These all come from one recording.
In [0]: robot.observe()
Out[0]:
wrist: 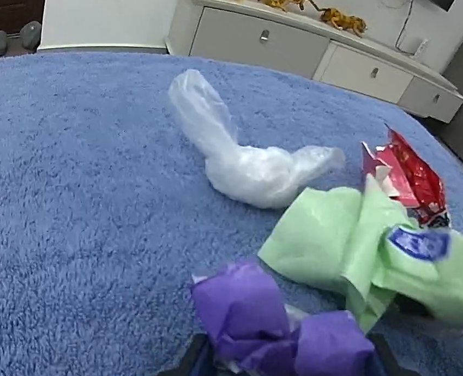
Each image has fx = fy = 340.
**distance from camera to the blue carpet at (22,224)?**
Approx. 14.2 cm

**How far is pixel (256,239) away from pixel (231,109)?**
Approx. 14.0 cm

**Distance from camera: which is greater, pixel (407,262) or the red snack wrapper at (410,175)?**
The red snack wrapper at (410,175)

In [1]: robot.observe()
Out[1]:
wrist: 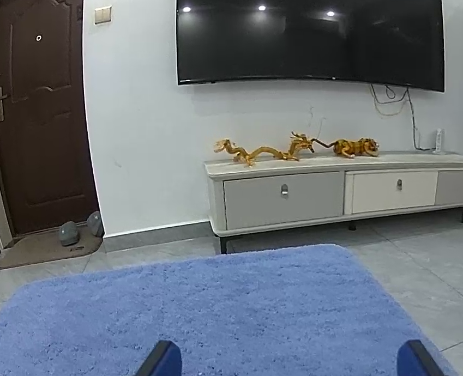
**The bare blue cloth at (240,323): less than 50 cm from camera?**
Yes

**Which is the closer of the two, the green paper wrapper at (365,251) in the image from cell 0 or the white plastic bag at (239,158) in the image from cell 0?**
The green paper wrapper

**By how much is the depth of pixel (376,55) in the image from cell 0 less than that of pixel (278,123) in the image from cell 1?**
26.3 cm

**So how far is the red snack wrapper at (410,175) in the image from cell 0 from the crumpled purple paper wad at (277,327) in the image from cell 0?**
Approx. 15.9 cm

